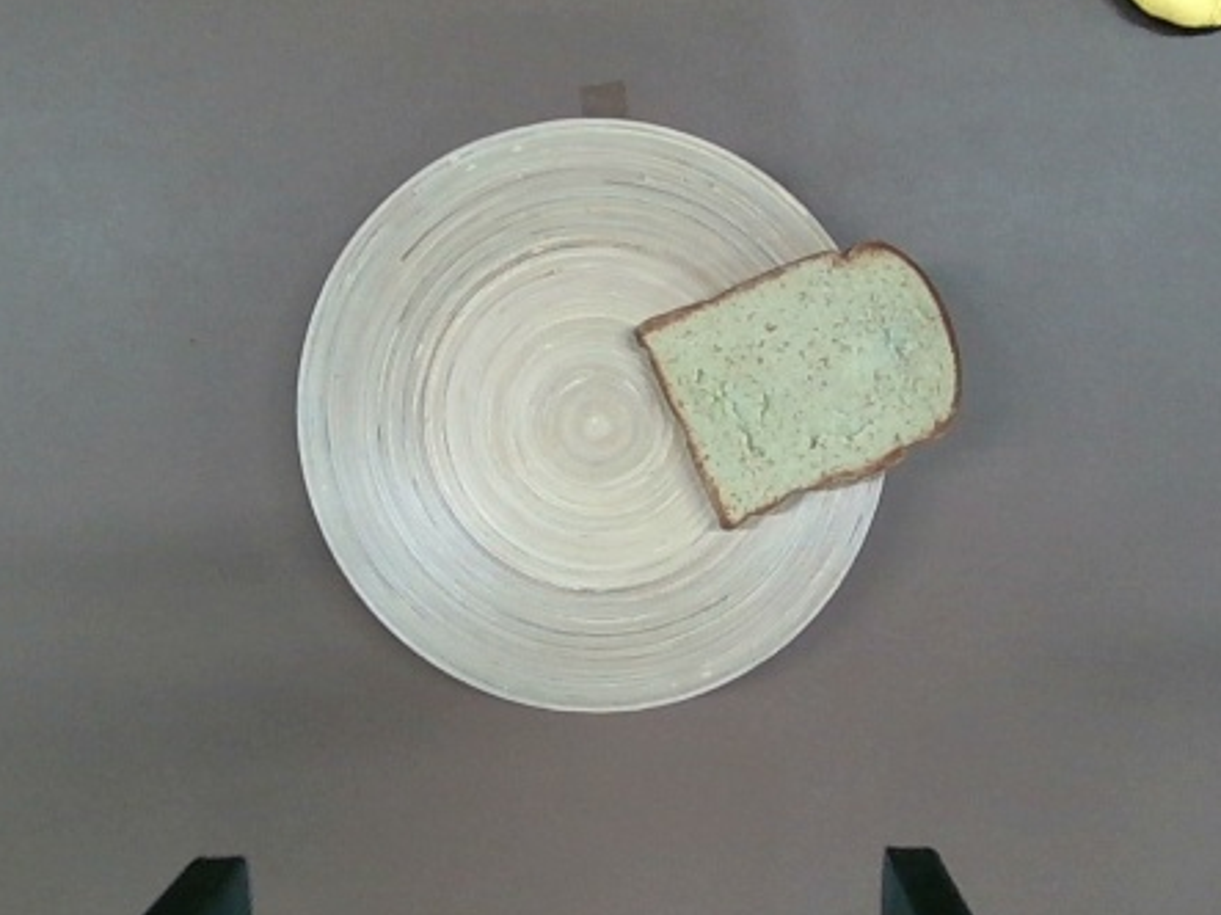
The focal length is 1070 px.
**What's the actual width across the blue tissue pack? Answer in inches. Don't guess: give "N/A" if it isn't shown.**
N/A

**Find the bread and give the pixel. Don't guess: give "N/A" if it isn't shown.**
803,378

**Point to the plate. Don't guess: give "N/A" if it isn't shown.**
486,461

